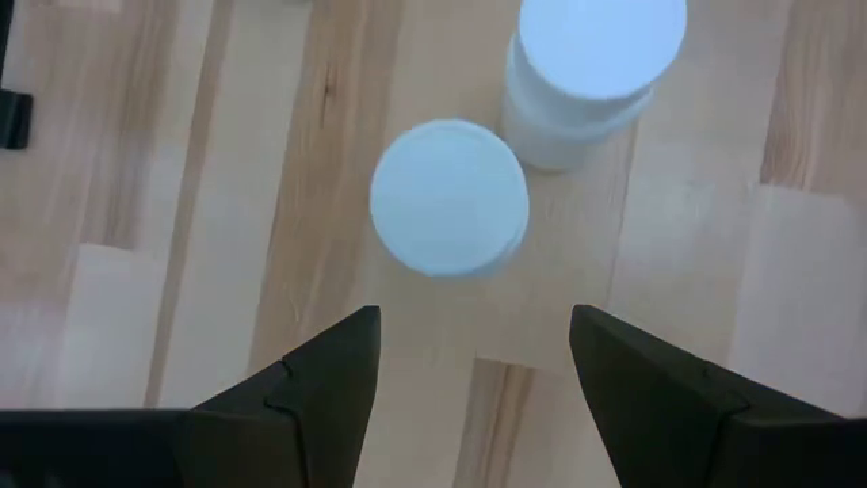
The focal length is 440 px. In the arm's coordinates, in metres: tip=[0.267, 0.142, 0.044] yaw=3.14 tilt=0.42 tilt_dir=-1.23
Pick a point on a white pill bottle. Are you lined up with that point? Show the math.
White pill bottle: at (594, 48)
Spot straight below the gripper: (487, 300)
Error right in the image ≈ 0.026 m
Error up in the image ≈ 0.063 m
Image right, in the arm's axes = (cos(yaw), sin(yaw)) = (cos(3.14), sin(3.14)) = (-1.000, 0.002)
Image up, in the arm's axes = (-sin(yaw), cos(yaw)) = (-0.002, -1.000)
Move = error right · image right + error up · image up = 0.026 · (-1.000, 0.002) + 0.063 · (-0.002, -1.000) = (-0.026, -0.063) m
New position = tip + move = (0.267, 0.142) + (-0.026, -0.063) = (0.241, 0.079) m
Length of the move = √((-0.026)² + (-0.063)²) = 0.068 m
Lined up (within 0.02 m)? 0.068 ≥ 0.02, so no
